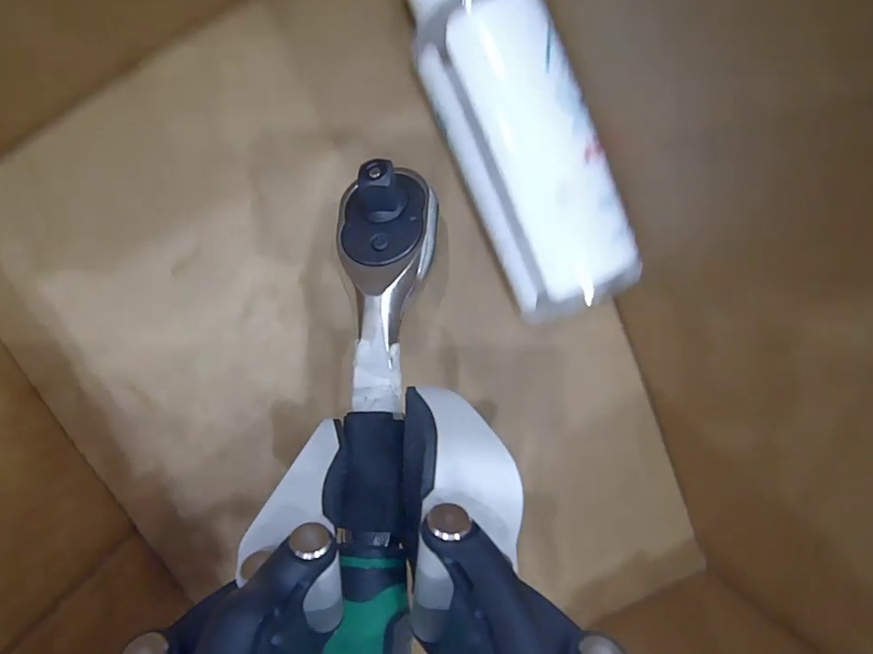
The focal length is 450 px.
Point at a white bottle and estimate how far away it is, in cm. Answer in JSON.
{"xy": [527, 163], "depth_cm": 13.6}
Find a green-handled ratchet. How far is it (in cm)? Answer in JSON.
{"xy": [385, 227], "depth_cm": 12.6}
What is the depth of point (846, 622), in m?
0.140
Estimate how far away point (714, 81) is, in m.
0.093
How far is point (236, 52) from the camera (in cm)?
15.1
